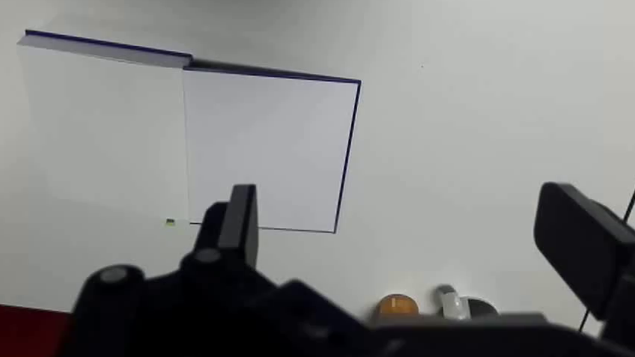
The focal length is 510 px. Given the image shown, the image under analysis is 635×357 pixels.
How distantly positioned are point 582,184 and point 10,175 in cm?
77.2

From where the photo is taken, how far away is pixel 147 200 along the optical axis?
2.249ft

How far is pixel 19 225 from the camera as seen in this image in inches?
31.17

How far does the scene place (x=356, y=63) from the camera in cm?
57.1

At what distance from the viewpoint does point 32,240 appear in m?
0.809

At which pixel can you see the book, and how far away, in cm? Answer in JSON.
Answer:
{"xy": [275, 146], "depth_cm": 64.3}

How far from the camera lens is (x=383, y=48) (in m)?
0.556

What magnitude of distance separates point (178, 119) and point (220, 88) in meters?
0.063

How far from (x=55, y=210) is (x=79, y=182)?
119 millimetres

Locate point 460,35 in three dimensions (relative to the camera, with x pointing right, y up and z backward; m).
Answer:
(0.150, 0.152, -0.539)

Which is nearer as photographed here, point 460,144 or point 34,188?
point 460,144

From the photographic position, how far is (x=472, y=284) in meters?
0.743

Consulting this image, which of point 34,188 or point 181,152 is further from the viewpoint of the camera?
point 34,188

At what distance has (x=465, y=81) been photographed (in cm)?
56.8

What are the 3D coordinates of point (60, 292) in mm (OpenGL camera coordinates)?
(-441, -194, -876)

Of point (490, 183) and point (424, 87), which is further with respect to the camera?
point (490, 183)

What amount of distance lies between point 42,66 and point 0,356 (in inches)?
29.32

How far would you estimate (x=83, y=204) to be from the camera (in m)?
0.748
